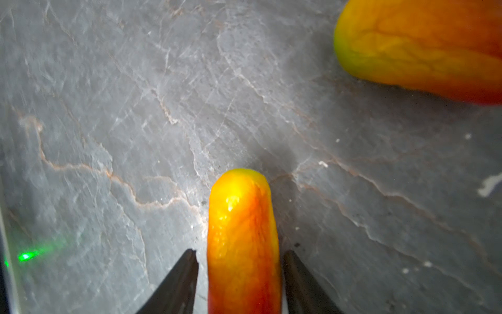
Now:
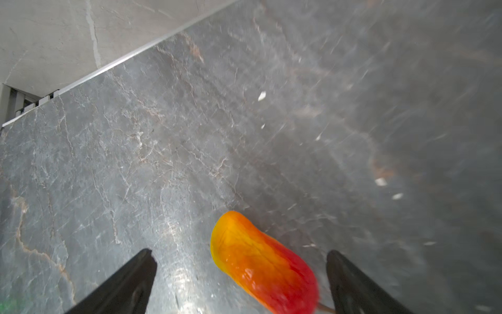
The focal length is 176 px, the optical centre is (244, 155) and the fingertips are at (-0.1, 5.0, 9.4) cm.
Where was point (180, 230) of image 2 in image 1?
[261, 78]
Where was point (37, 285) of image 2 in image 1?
[85, 199]
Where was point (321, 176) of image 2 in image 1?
out of view
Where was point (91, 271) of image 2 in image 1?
[148, 165]
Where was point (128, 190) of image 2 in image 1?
[167, 56]
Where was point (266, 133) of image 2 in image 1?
out of view
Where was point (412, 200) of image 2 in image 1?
out of view
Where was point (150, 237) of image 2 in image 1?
[219, 101]
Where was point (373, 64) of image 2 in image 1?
out of view
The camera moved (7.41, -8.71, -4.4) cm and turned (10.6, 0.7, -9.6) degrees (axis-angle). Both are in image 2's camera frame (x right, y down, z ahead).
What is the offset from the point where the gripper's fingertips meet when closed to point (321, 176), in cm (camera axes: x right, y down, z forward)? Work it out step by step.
Match in image 1: out of view, so can't triangulate
Estimated depth ~ 15.0 cm
Right of the camera = (x - centre x) * depth / focal length = (321 - 244) * 15.0 / 176 = 6.6 cm
Down from the camera = (y - centre y) * depth / focal length = (176 - 155) * 15.0 / 176 = 1.8 cm
From the fingertips = (right, down, depth) - fingertips = (6.6, 1.8, 15.0) - (-0.1, 5.0, 9.4) = (6.7, -3.2, 5.6) cm
Between the fingers? no
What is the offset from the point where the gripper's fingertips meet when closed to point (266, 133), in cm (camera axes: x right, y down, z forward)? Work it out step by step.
Match in image 1: out of view, so can't triangulate
Estimated depth ~ 17.2 cm
Right of the camera ~ 2.2 cm
Down from the camera ~ -2.0 cm
From the fingertips = (right, down, depth) - fingertips = (2.2, -2.0, 17.2) - (-0.1, 5.0, 9.4) = (2.3, -7.0, 7.8) cm
Between the fingers? no
